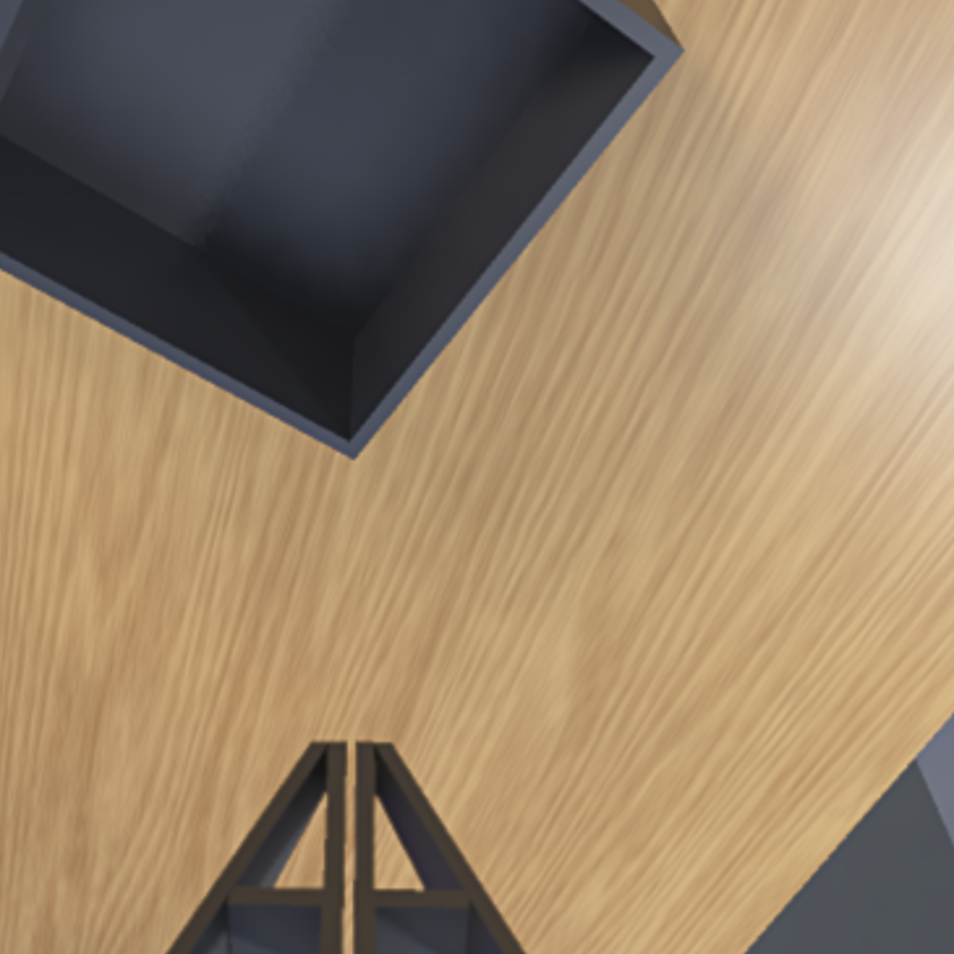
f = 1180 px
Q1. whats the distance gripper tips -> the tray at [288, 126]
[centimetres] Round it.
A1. 17

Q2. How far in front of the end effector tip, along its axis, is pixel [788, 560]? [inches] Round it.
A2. 7

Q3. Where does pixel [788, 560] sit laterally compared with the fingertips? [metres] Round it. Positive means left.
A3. -0.12

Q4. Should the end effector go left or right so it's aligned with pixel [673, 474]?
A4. right

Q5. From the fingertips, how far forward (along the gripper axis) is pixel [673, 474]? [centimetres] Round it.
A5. 18

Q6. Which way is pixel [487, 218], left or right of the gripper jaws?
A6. right

